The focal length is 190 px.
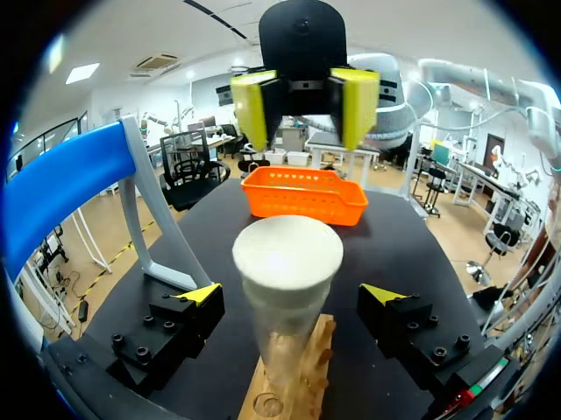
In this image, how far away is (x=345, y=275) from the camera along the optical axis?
1.004 ft

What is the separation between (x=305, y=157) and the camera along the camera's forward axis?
3357mm

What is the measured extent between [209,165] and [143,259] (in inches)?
56.16

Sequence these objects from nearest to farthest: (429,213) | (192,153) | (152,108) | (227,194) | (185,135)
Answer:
(227,194) → (185,135) → (192,153) → (429,213) → (152,108)

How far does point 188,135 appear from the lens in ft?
4.45

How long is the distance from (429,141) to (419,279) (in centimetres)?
586.4

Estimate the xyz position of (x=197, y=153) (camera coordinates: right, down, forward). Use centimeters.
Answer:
(-84.0, -60.2, 148.5)

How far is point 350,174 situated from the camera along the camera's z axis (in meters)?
2.41

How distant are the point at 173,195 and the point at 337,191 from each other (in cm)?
130.8

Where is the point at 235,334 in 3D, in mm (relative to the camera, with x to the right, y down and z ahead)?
(-72, 155, 207)

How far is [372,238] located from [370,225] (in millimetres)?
57

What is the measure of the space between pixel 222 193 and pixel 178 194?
3.236ft

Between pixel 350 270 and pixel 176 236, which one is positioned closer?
pixel 176 236

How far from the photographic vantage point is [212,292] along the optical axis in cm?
9.4

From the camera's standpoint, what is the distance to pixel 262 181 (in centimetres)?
53.1

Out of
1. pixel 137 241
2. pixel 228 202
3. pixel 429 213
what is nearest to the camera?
pixel 137 241

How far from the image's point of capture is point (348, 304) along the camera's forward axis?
252 millimetres

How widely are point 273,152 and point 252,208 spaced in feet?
10.74

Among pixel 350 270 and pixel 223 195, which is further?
pixel 223 195

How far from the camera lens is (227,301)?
25.4 cm

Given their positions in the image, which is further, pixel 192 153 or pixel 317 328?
pixel 192 153

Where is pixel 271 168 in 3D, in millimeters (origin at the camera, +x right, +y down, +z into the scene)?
(-52, -146, 520)

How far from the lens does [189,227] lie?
0.41m
